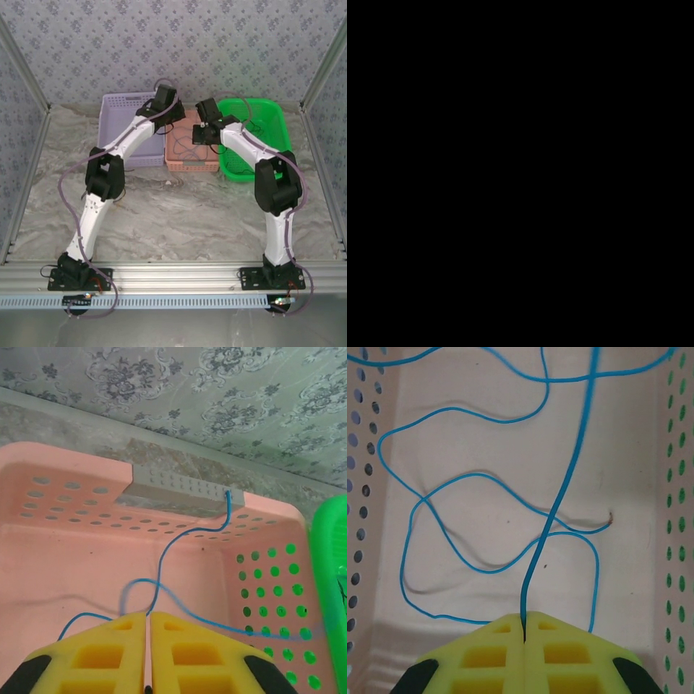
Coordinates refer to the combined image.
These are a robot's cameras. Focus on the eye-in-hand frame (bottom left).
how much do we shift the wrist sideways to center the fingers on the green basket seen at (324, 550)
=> That's 0.12 meters right.
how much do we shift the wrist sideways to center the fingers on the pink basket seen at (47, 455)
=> That's 0.04 meters left.
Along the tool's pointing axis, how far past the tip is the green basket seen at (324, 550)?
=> Approximately 0.09 meters.
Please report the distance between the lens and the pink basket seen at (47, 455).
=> Somewhere near 0.12 meters.
